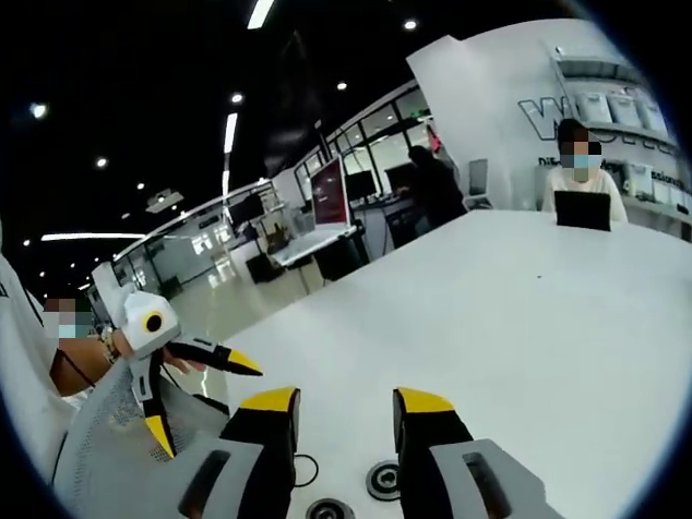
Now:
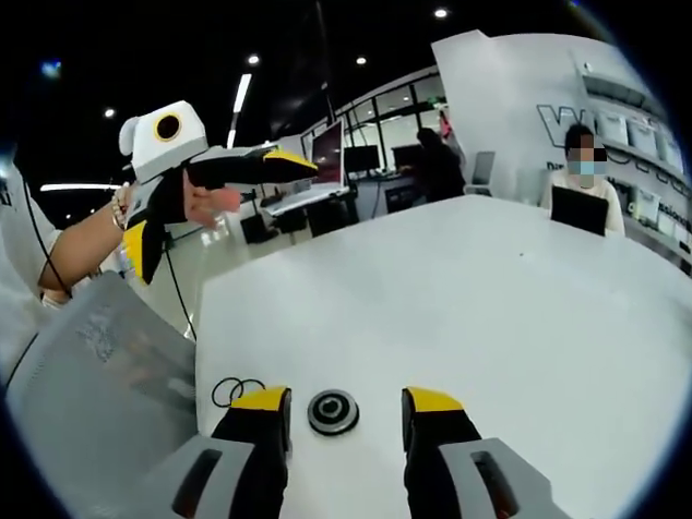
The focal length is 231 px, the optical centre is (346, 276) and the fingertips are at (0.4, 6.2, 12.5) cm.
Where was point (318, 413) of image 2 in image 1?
[376, 484]
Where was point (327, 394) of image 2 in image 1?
[382, 465]
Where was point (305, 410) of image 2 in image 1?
[362, 481]
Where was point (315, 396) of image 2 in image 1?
[371, 468]
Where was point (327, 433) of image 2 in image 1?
[385, 499]
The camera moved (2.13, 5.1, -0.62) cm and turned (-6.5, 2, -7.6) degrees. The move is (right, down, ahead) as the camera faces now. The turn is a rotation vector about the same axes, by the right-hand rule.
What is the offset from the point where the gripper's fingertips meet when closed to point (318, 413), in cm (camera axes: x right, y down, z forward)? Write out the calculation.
Match in image 1: (376, 484)
Lens distortion: too large to triangulate
Depth ≈ 16.5 cm
Right of the camera ≈ -2.3 cm
Down from the camera ≈ 11.3 cm
Offset = (right, down, depth) - fingertips = (-2.3, 11.3, 16.5) - (0.4, 6.2, 12.5) = (-2.7, 5.1, 4.0) cm
Would the fingertips close on that exact spot? no
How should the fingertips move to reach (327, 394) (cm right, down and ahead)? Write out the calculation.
Match in image 1: (382, 465)
Lens distortion: too large to triangulate
Depth ≈ 18.2 cm
Right of the camera ≈ -1.6 cm
Down from the camera ≈ 10.2 cm
Offset = (right, down, depth) - fingertips = (-1.6, 10.2, 18.2) - (0.4, 6.2, 12.5) = (-2.0, 4.0, 5.7) cm
Would the fingertips close on that exact spot? no
